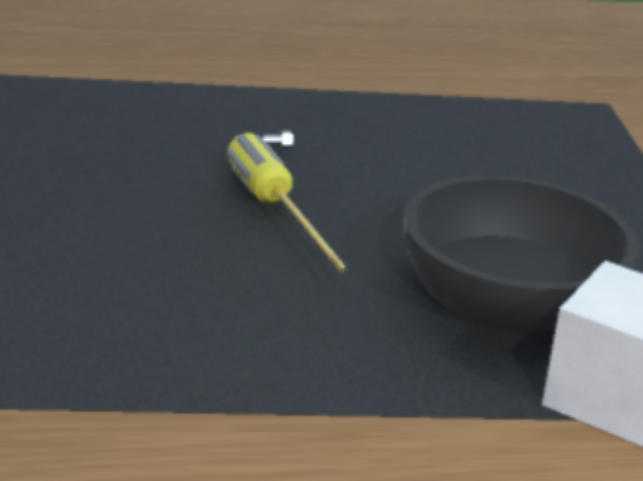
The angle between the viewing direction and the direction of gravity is 61°.
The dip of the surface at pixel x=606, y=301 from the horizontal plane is 0°.
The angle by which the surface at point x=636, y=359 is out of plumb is 0°.
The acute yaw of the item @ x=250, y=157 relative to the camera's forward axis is 26°.
